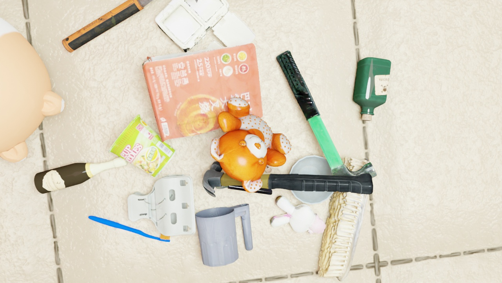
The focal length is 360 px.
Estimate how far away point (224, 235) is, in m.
0.731
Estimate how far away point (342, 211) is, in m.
0.752
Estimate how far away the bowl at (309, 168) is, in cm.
79.4
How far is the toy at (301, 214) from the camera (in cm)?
79.2
